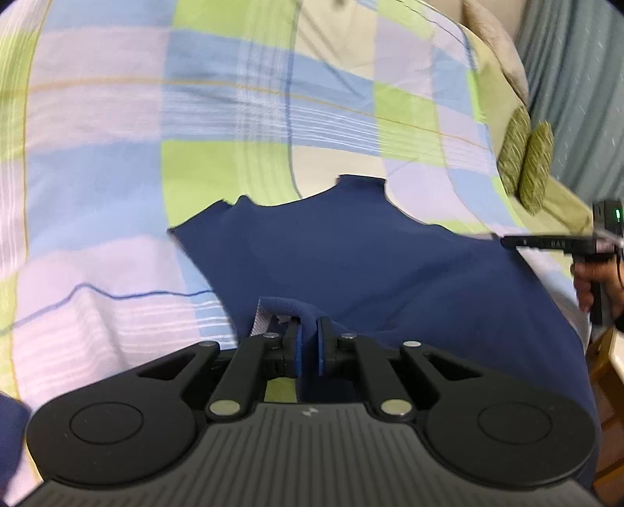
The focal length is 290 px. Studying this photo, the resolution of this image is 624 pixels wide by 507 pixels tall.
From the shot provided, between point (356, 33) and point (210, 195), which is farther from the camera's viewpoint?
point (356, 33)

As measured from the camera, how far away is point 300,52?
0.334 meters

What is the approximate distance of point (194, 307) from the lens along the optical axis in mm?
196

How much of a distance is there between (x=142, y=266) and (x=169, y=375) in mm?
161

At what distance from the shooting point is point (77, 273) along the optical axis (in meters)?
0.175

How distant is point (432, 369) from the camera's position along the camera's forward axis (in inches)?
2.95

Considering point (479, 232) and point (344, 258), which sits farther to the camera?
point (479, 232)

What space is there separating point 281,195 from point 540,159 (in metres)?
1.028

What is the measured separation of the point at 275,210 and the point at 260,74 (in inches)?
7.16

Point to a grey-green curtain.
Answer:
[577, 78]

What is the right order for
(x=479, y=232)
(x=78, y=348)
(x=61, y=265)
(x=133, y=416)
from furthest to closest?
(x=479, y=232) > (x=61, y=265) > (x=78, y=348) > (x=133, y=416)

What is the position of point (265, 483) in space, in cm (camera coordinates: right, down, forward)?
(-0.8, 3.9, 3.9)

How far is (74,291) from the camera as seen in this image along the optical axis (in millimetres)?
154

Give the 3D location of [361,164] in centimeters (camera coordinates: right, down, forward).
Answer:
(7.5, -13.9, 42.9)

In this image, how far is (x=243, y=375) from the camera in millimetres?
74

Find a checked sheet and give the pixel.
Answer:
[242, 129]

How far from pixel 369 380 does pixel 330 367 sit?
27 millimetres

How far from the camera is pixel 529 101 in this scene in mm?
1069

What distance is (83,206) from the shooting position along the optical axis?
0.748ft
